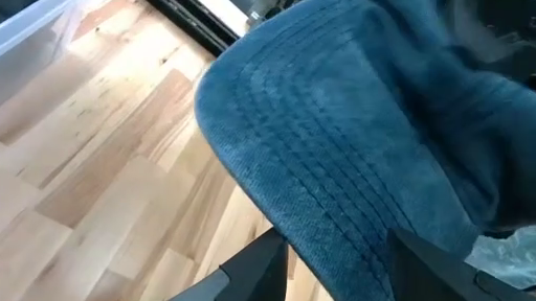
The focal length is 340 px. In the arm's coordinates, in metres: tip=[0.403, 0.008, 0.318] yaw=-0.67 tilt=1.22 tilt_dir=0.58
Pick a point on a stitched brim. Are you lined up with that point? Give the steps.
Stitched brim: at (321, 182)
Spot straight below the gripper: (344, 243)
Offset right in the image ≈ -0.014 m
Offset up in the image ≈ 0.016 m
Image right, in the arm's axes = (cos(yaw), sin(yaw)) = (cos(-0.67), sin(-0.67)) = (0.784, -0.621)
Image up, in the arm's axes = (-sin(yaw), cos(yaw)) = (0.621, 0.784)
Move = offset right · image right + offset up · image up = -0.014 · (0.784, -0.621) + 0.016 · (0.621, 0.784) = (-0.001, 0.021) m
Target = tip + move = (0.403, 0.008) + (-0.001, 0.021) = (0.402, 0.029) m
Distance to move = √((-0.001)² + 0.021²) = 0.021 m
Lined up (within 0.02 m)? 0.021 ≥ 0.02, so no
